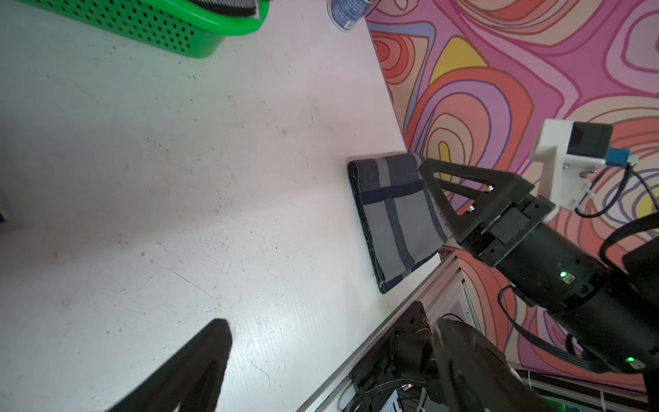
sideways move needed to align with the bright green basket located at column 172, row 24 (mm)? -> 149 millimeters to the left
Depth reading at the bright green basket (mm)? -> 218 millimeters
Which direction, up or down in its own view, must the hand go to point right at the bright green basket? -> Up
